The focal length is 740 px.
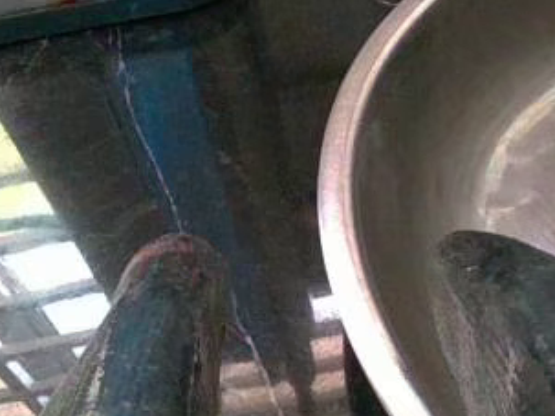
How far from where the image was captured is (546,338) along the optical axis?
0.233 feet

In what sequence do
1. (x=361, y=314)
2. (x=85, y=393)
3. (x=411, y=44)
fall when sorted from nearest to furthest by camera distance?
(x=85, y=393), (x=361, y=314), (x=411, y=44)

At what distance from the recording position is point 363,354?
10.6 centimetres

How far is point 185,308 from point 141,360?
10mm

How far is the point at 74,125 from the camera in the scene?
0.221 meters

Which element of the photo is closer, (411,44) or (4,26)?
(411,44)

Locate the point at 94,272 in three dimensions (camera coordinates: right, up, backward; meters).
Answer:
(-0.046, -0.016, -0.180)

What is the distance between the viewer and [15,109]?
0.230m

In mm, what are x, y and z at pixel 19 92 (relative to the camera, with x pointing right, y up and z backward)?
(-85, 38, -235)

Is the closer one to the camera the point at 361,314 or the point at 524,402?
the point at 524,402

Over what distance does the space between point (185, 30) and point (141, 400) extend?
0.650 feet

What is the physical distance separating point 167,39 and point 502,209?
132 mm

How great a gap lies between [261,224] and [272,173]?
0.74 inches

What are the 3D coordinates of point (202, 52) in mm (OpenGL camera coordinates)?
(-25, 51, -236)

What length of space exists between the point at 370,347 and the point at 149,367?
1.89 inches

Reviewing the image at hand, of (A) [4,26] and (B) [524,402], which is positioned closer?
(B) [524,402]

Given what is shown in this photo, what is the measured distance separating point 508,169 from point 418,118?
0.025 m

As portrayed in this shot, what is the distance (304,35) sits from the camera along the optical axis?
9.27 inches

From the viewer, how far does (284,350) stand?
0.154m

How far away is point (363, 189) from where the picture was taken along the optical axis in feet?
0.438

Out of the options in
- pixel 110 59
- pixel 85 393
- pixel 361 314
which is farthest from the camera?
pixel 110 59

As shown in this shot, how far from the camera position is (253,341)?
157mm

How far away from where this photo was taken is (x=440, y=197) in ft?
0.511
